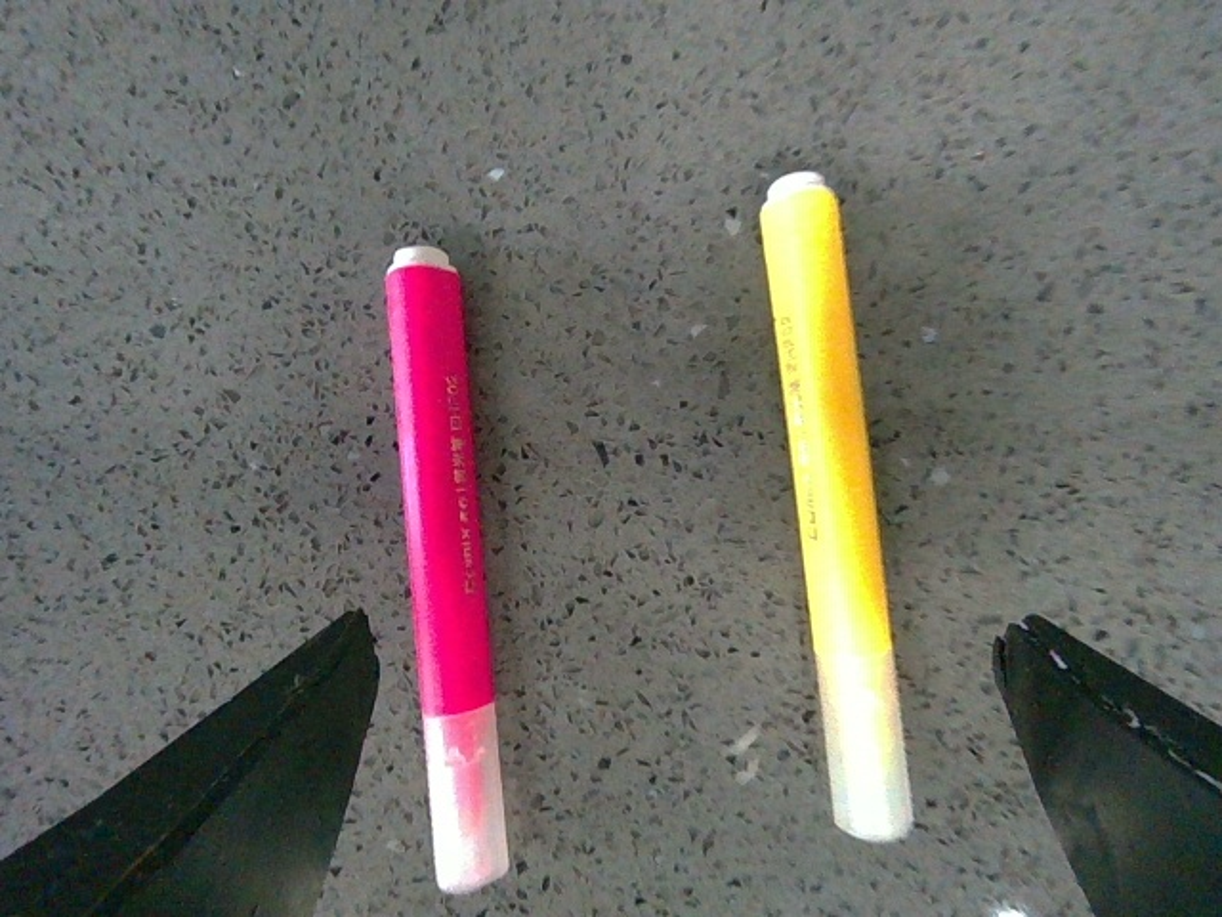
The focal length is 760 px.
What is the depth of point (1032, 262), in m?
0.15
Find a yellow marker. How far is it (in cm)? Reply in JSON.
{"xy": [799, 218], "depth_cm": 14.7}
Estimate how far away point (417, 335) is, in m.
0.15
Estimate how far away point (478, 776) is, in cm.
15.3
